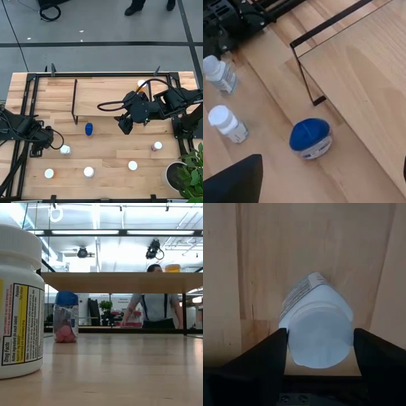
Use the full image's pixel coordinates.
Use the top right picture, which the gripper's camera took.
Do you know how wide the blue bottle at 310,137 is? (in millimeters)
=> 74mm
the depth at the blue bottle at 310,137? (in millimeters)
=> 386mm
